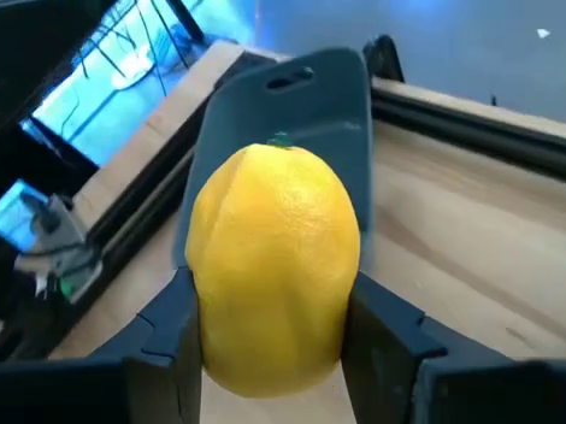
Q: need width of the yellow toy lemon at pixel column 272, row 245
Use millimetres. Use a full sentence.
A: The real width of the yellow toy lemon at pixel column 272, row 245 is roughly 39 mm.
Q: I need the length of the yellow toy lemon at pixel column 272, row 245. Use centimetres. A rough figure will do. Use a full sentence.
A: The true length of the yellow toy lemon at pixel column 272, row 245, not its pixel size, is 6 cm.
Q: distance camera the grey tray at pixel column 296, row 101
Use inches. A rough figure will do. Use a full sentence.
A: The grey tray at pixel column 296, row 101 has a depth from the camera of 15 in.
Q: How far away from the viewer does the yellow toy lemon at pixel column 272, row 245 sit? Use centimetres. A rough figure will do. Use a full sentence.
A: Looking through the camera, the yellow toy lemon at pixel column 272, row 245 is about 9 cm away.
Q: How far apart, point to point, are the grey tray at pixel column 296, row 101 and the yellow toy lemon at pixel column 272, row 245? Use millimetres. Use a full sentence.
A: The real-world distance between the grey tray at pixel column 296, row 101 and the yellow toy lemon at pixel column 272, row 245 is approximately 308 mm.
